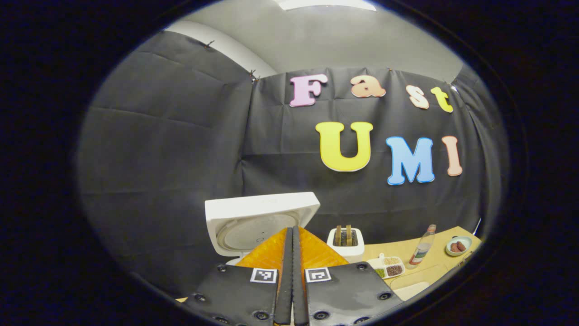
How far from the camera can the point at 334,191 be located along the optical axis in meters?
0.77

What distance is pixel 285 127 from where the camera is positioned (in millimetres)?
942

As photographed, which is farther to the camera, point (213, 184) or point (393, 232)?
point (213, 184)

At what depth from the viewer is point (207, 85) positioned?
2.414 feet

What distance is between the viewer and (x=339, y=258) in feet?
0.27

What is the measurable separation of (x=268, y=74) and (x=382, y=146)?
266.1 centimetres

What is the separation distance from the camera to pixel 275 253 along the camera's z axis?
9.5 cm

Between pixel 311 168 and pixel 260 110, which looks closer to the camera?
pixel 311 168

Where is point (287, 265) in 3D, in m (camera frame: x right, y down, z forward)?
(-0.002, 0.078, 0.077)

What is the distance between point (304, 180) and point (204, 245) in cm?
78.7

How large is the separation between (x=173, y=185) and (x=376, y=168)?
3.607ft

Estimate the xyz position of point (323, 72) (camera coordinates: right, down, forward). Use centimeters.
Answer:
(26.4, -84.0, 90.9)

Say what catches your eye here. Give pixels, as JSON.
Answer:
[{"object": "clear rice container", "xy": [409, 287]}, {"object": "plastic bottle", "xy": [421, 246]}]

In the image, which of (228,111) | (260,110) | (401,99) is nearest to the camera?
(401,99)

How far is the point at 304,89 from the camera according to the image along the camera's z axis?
94.3 cm

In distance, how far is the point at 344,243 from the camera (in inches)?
16.51

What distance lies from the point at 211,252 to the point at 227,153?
2.554 feet

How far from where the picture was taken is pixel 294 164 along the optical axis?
0.87 meters
